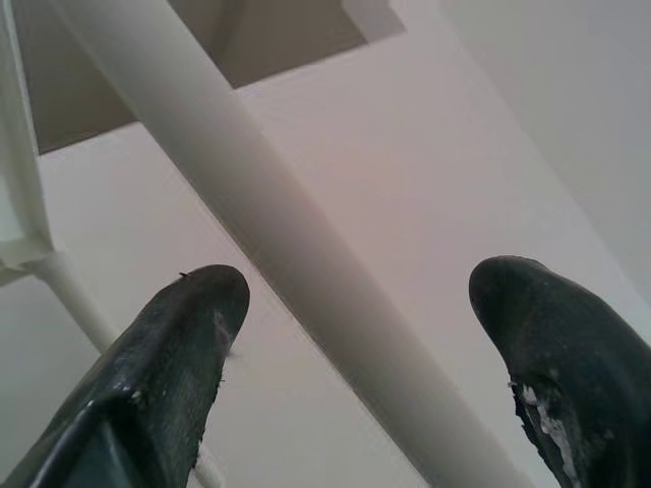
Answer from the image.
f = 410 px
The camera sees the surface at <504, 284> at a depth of 3.4 in.
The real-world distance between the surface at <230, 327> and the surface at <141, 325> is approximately 1.0 in.
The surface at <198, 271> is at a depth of 3.7 in.
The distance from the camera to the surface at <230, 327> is 3.5 in.
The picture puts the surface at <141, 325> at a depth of 2.7 in.
